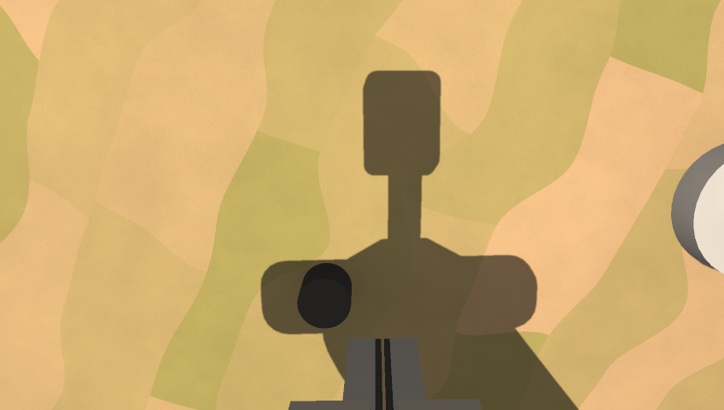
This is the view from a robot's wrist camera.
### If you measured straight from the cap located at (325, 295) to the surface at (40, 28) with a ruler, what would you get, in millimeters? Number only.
185

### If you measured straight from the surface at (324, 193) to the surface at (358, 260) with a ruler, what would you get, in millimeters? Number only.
39

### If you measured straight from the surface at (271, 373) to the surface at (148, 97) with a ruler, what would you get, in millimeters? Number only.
158

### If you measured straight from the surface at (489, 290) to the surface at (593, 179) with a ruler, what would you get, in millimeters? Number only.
77

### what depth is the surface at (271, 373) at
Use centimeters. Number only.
29.4

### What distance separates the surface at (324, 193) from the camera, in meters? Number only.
0.271

